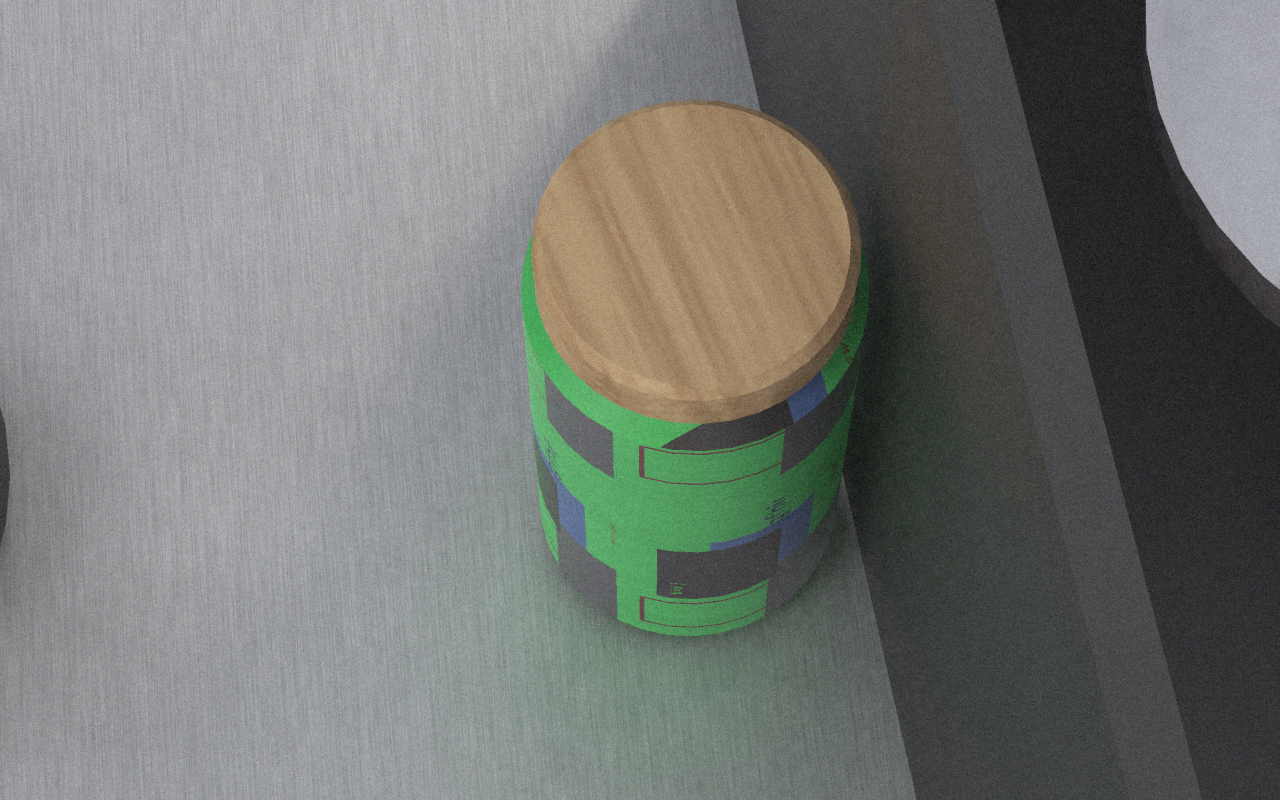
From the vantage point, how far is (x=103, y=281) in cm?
72.3

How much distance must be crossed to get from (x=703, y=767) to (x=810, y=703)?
2.6cm

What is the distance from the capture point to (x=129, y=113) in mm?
738

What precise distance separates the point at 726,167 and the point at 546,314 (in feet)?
0.137

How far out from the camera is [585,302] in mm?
573

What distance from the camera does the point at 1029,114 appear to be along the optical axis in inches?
28.92

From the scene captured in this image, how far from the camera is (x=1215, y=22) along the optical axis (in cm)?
66.4

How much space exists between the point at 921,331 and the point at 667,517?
0.077 meters

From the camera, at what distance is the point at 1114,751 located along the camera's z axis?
459 millimetres

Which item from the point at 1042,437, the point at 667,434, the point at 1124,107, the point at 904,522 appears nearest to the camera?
the point at 1042,437

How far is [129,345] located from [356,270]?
5.2cm

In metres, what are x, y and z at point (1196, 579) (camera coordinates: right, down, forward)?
(0.118, 0.038, 0.695)

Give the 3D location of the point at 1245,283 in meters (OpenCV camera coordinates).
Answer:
(0.113, -0.022, 0.614)

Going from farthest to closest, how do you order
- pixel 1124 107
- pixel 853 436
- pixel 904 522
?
pixel 1124 107, pixel 853 436, pixel 904 522

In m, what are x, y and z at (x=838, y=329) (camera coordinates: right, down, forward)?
(0.035, -0.012, 0.575)

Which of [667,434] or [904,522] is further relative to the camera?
[904,522]

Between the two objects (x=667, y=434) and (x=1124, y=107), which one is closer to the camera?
(x=667, y=434)

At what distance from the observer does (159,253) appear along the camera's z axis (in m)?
0.726

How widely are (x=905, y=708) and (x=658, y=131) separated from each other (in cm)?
15.0

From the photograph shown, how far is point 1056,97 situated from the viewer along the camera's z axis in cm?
73.6

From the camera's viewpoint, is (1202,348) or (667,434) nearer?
(667,434)

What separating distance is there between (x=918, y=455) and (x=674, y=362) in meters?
0.053

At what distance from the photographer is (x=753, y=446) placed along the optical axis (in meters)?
0.587
